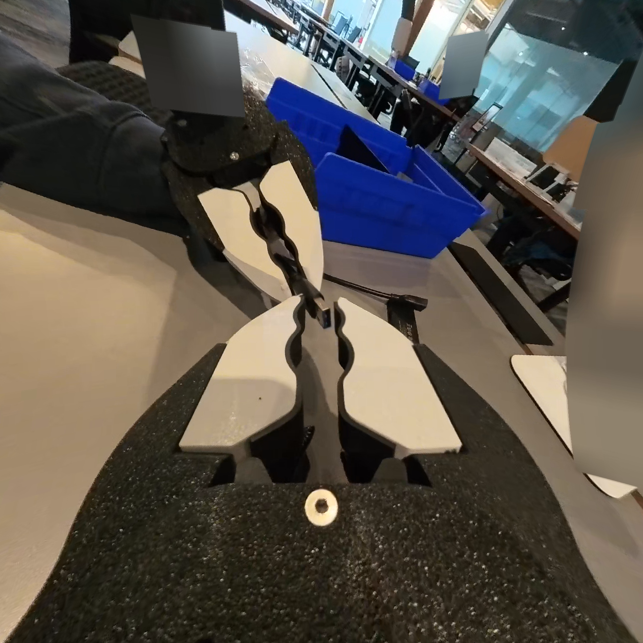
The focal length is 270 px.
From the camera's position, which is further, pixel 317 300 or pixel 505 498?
pixel 317 300

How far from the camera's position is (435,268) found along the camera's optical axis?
448 millimetres

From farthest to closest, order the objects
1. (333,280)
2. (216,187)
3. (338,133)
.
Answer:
(338,133)
(333,280)
(216,187)

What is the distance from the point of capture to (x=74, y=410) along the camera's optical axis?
0.141m

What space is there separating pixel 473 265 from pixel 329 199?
1.240 ft

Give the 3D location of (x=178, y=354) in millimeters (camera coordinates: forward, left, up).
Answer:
(182, 97, -22)

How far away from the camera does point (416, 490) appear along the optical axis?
0.166 feet

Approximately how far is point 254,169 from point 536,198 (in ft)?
6.285

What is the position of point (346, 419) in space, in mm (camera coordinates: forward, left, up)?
(70, -6, -25)

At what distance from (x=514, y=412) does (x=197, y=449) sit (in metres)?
0.345

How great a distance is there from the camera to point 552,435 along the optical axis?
301 mm

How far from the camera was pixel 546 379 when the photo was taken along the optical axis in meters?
0.364

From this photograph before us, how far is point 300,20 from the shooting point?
15.441ft

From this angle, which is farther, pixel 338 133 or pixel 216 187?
pixel 338 133

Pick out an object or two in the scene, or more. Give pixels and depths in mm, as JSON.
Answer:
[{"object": "black hub", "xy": [405, 323], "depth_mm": 298}, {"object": "plug", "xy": [317, 311], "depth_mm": 134}]

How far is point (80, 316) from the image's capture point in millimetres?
171

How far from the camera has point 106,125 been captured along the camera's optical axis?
7.97 inches

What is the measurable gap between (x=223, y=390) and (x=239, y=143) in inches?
6.64
